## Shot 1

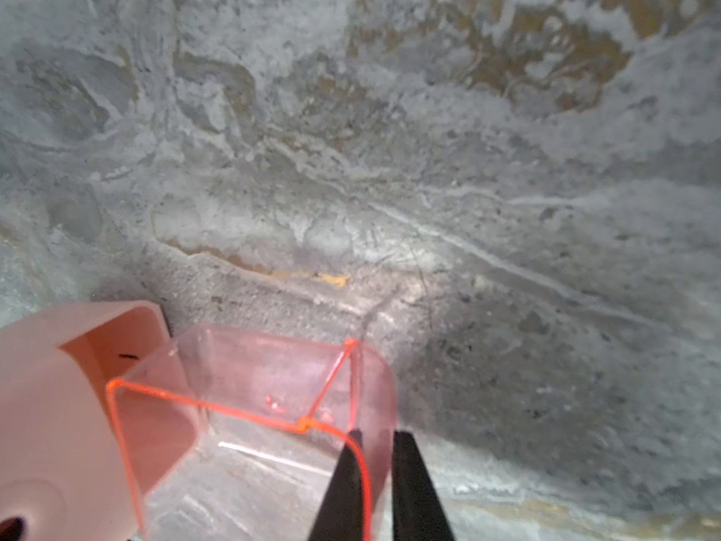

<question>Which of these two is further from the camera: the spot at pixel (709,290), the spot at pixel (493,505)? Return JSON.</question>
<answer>{"answer": "spot at pixel (493,505)"}</answer>
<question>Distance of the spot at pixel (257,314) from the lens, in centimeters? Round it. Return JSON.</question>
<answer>{"answer_cm": 12}</answer>
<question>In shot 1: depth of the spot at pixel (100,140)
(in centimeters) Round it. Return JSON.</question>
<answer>{"answer_cm": 12}</answer>
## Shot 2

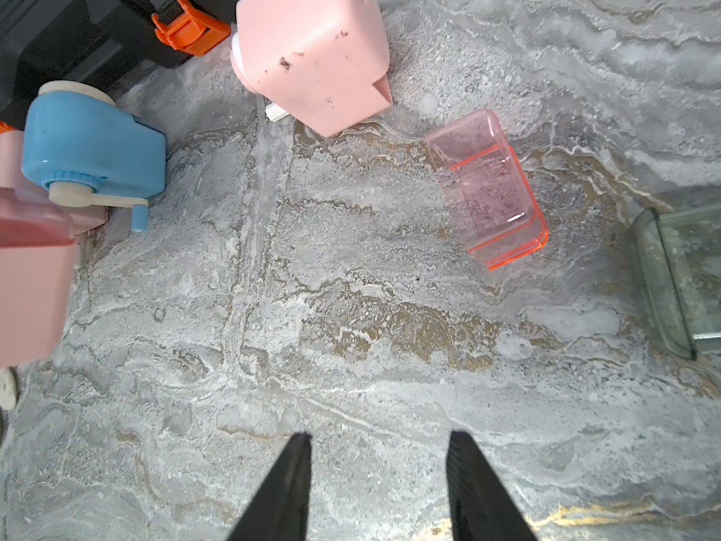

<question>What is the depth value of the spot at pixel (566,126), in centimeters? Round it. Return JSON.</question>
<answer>{"answer_cm": 18}</answer>
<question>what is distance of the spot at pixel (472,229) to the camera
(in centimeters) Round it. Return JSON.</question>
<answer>{"answer_cm": 20}</answer>
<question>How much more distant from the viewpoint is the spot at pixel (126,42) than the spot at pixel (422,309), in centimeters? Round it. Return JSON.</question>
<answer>{"answer_cm": 9}</answer>
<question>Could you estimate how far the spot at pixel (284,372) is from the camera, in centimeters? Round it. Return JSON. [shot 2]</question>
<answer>{"answer_cm": 26}</answer>
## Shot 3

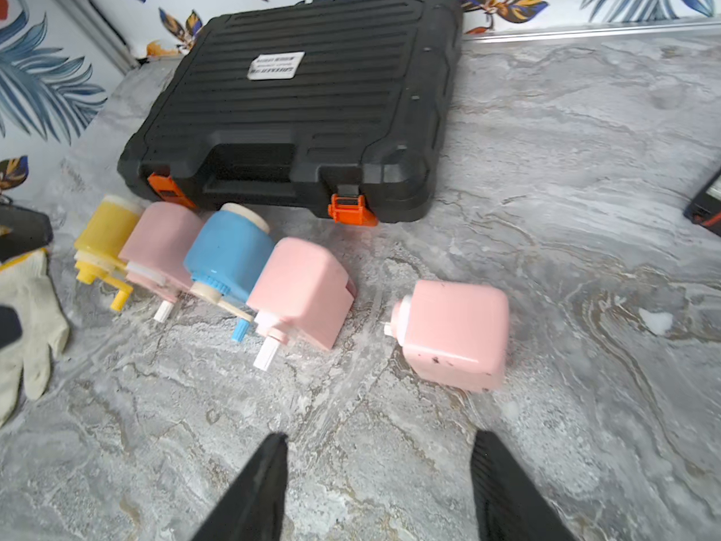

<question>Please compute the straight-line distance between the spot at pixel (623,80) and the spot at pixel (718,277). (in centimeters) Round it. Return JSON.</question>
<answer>{"answer_cm": 22}</answer>
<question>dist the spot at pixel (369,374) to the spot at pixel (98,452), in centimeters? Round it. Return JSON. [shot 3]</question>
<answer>{"answer_cm": 26}</answer>
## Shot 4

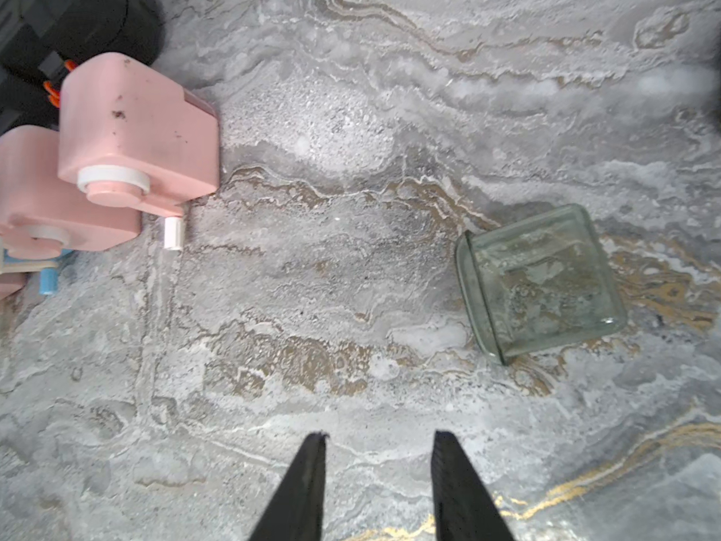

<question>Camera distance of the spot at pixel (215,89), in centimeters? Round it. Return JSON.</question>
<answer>{"answer_cm": 29}</answer>
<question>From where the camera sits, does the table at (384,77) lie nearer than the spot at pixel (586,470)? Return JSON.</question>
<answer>{"answer": false}</answer>
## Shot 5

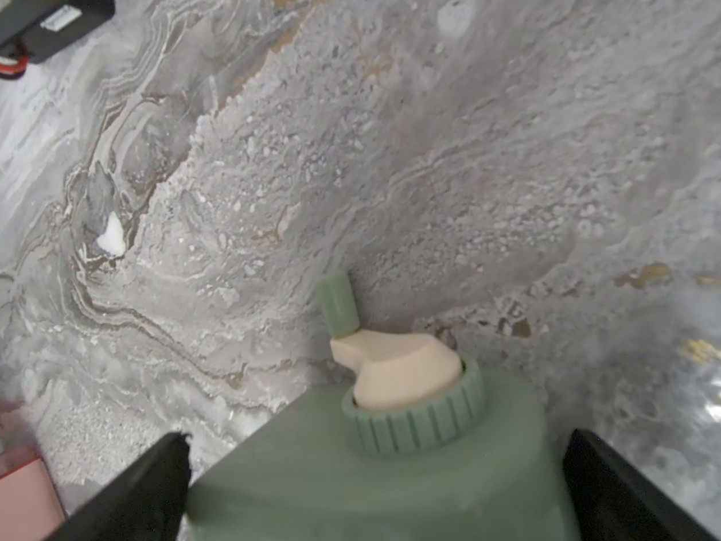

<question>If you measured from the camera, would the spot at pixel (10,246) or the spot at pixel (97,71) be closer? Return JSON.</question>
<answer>{"answer": "spot at pixel (97,71)"}</answer>
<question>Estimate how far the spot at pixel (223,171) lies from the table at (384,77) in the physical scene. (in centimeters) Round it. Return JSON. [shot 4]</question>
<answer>{"answer_cm": 13}</answer>
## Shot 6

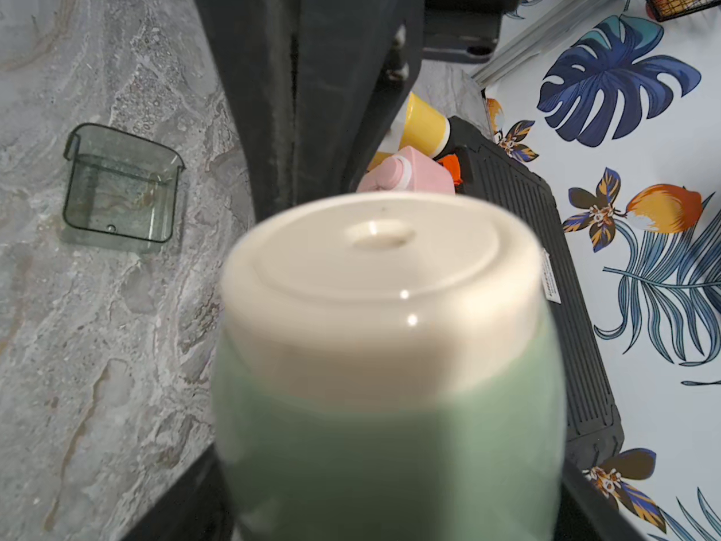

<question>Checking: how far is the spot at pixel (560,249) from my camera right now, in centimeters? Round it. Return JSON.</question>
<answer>{"answer_cm": 54}</answer>
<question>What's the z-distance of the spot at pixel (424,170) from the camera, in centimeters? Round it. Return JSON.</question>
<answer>{"answer_cm": 33}</answer>
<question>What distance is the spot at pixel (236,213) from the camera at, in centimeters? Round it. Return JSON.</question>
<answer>{"answer_cm": 28}</answer>
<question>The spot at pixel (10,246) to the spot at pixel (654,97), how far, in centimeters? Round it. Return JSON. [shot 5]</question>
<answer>{"answer_cm": 32}</answer>
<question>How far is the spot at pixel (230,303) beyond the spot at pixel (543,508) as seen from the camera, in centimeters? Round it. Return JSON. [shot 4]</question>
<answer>{"answer_cm": 9}</answer>
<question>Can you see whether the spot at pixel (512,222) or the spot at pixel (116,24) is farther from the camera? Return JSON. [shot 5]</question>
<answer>{"answer": "spot at pixel (116,24)"}</answer>
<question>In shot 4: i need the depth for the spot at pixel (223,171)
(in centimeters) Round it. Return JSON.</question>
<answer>{"answer_cm": 28}</answer>
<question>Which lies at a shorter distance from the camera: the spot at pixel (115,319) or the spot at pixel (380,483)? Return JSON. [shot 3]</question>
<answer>{"answer": "spot at pixel (380,483)"}</answer>
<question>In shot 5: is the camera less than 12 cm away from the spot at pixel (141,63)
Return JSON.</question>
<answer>{"answer": false}</answer>
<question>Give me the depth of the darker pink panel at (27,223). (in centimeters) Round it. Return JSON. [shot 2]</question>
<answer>{"answer_cm": 17}</answer>
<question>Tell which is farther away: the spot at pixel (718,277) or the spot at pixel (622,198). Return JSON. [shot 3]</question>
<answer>{"answer": "spot at pixel (622,198)"}</answer>
